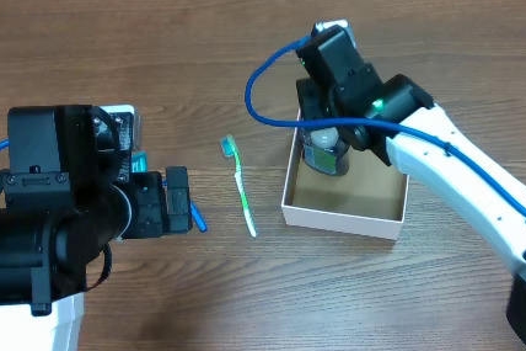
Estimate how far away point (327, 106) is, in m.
0.68
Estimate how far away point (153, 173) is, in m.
0.54
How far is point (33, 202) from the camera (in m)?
0.42
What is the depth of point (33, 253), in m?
0.36
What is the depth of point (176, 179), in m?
0.57
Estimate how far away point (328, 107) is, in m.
0.67
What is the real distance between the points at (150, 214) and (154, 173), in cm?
4.1
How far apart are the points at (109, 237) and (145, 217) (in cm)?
6.2
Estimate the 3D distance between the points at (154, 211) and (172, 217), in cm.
2.5
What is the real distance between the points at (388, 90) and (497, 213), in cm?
17.1
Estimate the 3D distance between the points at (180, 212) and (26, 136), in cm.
18.0
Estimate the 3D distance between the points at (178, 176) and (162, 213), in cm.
4.3
